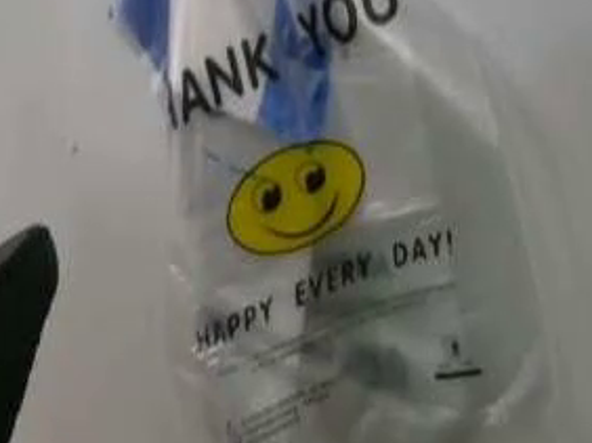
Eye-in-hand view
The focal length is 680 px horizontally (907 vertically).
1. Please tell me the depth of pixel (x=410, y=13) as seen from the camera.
The camera is 18.8 inches from pixel (x=410, y=13).
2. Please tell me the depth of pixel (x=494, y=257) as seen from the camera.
About 19.0 inches.
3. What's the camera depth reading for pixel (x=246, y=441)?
Around 21.5 inches.
